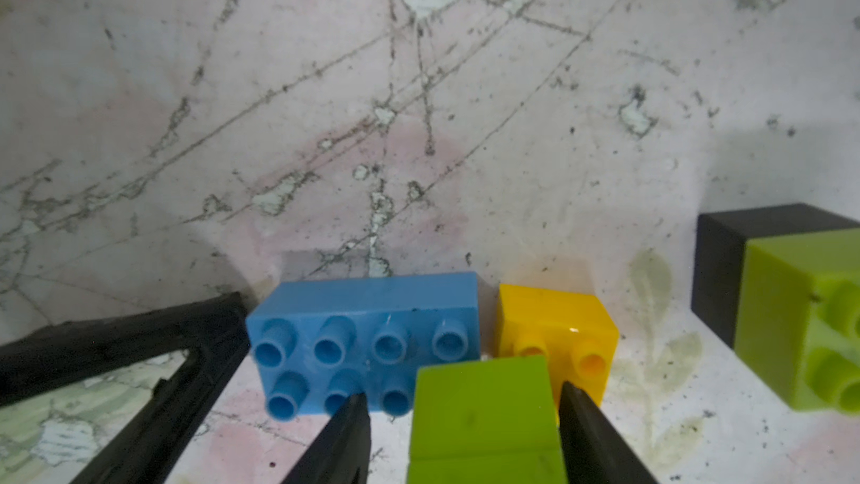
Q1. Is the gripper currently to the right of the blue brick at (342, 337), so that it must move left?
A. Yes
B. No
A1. A

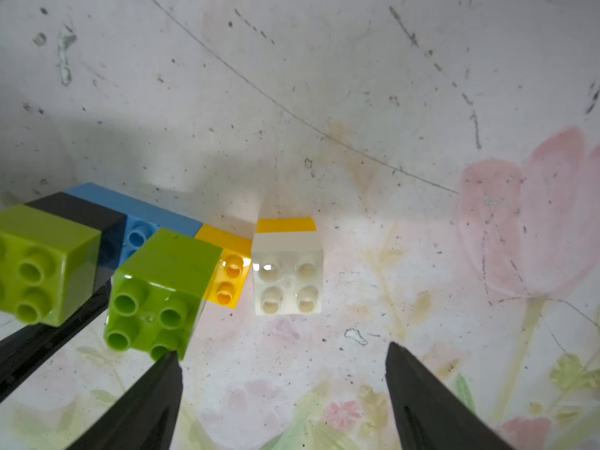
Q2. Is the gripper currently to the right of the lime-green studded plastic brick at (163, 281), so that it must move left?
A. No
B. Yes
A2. B

